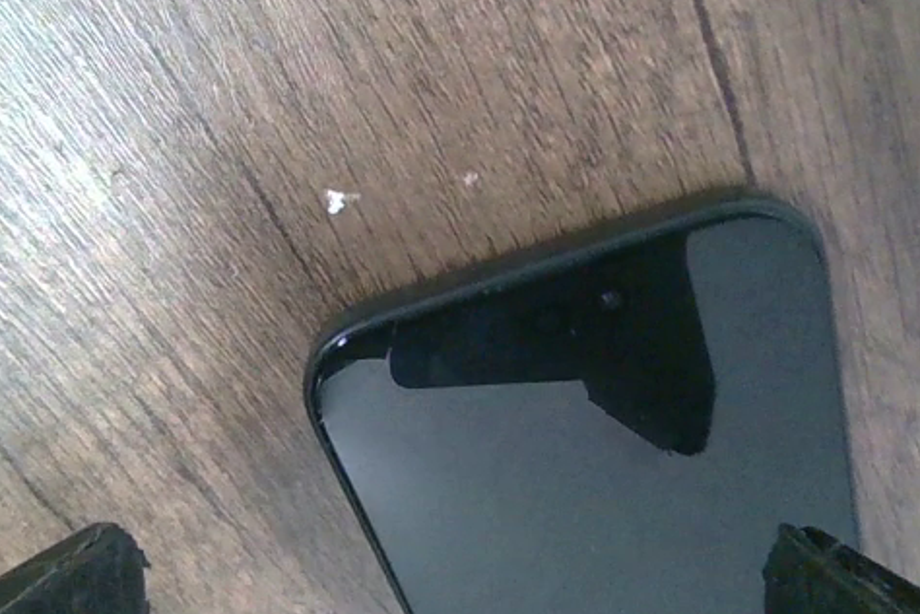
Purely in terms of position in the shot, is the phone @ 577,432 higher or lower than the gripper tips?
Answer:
higher
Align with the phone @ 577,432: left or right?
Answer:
right
